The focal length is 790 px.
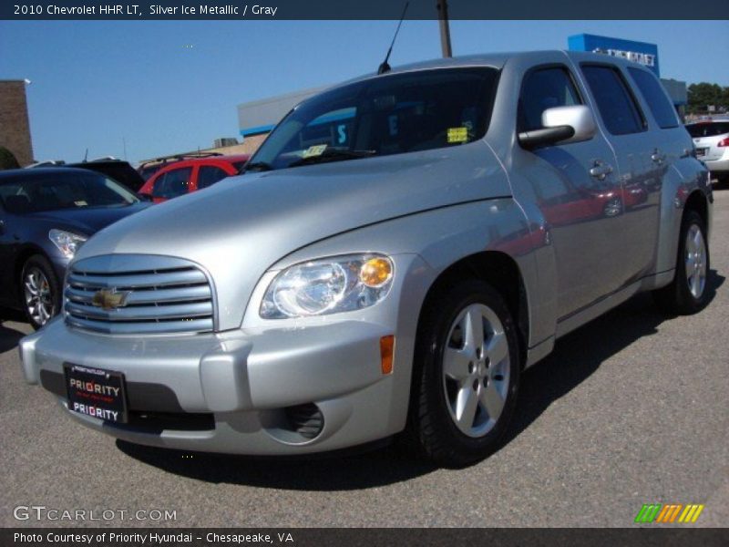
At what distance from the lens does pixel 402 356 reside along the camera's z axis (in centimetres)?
287

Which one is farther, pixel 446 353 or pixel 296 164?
pixel 296 164

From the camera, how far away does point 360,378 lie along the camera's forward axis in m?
2.77

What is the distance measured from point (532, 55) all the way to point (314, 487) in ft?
8.36

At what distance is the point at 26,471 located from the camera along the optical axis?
3.64 metres

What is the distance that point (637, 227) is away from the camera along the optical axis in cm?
462

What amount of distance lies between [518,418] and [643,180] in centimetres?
182

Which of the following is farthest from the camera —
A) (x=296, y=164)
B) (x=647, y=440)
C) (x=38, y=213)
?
(x=38, y=213)

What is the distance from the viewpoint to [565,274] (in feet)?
12.6

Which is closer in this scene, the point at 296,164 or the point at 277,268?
the point at 277,268

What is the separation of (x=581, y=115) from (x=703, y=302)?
2532 millimetres

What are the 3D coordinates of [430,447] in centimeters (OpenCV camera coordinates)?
(26, 68, 308)

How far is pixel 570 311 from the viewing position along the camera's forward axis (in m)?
3.99

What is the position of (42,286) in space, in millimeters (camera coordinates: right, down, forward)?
(-2757, 113, 6762)

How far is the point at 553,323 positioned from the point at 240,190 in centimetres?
160

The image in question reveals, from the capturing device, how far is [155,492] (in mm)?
3297

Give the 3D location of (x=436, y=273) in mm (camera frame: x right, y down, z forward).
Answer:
(272, 2, 3002)

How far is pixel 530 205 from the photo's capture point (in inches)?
143

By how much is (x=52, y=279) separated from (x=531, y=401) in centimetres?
434

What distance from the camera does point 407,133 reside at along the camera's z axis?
3.89m

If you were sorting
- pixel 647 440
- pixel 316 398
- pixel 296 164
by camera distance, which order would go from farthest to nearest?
pixel 296 164 → pixel 647 440 → pixel 316 398

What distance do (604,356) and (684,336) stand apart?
2.21ft

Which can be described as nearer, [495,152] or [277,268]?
[277,268]
